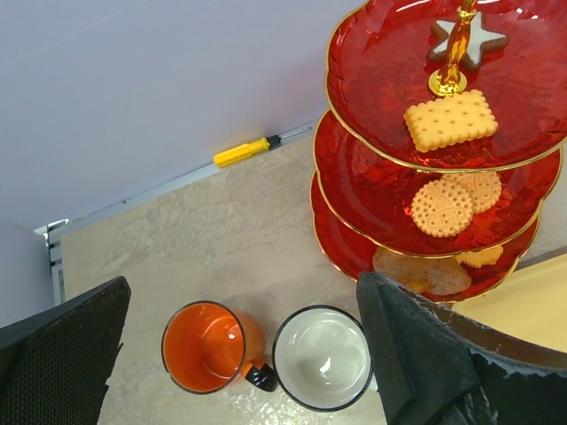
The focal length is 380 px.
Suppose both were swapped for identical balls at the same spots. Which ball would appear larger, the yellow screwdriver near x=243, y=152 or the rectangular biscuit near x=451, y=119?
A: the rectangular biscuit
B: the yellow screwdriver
A
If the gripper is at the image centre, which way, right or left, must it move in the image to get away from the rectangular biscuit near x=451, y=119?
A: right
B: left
B
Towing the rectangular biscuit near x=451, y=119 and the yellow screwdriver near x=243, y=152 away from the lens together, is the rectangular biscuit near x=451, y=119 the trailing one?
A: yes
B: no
A
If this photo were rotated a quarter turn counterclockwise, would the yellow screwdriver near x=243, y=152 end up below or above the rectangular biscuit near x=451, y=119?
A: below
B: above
A
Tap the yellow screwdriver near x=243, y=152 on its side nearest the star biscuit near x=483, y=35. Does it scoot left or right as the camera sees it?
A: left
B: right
A
